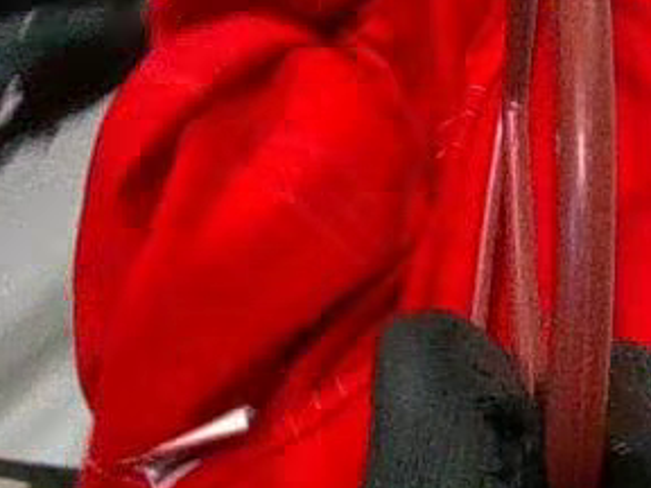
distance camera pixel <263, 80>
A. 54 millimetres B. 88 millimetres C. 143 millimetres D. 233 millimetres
D
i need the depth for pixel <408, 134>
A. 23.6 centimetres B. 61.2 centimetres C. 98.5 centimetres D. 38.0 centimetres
A
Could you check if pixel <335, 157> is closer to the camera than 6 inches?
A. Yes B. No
B
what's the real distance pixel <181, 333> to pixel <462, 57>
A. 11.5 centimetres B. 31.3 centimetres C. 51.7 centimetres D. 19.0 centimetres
A
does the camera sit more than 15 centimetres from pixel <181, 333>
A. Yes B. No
A
